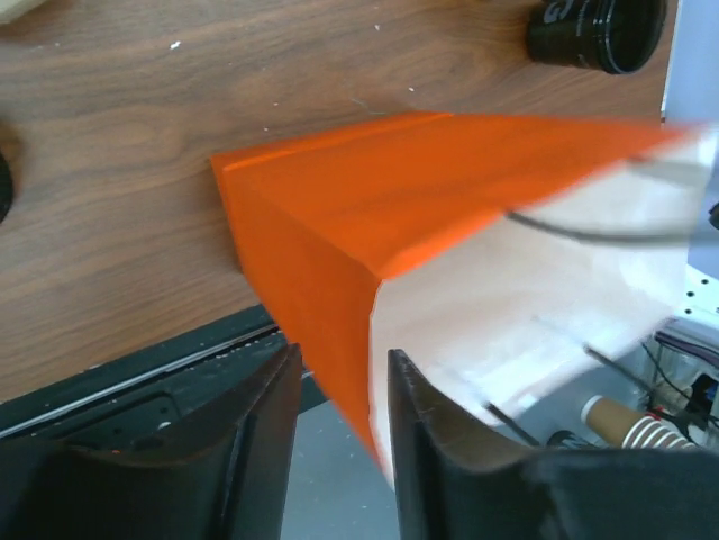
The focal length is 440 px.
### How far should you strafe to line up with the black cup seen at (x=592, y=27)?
Compared with the fingertips, the black cup seen at (x=592, y=27) sits off to the side by 21.7 cm to the right.

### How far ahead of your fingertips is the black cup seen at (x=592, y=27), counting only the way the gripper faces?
The black cup seen at (x=592, y=27) lies ahead of the gripper tips, along the gripper axis, by 35.0 cm.

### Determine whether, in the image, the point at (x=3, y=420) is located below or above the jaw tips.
In the image, the point at (x=3, y=420) is below the jaw tips.

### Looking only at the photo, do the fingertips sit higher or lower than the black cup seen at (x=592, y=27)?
The fingertips are lower in the photo.

